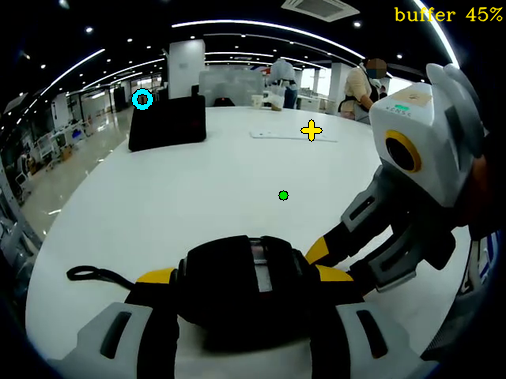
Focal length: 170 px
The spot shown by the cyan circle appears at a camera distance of 3.826 m.
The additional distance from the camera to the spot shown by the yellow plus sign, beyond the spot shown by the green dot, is 0.325 m.
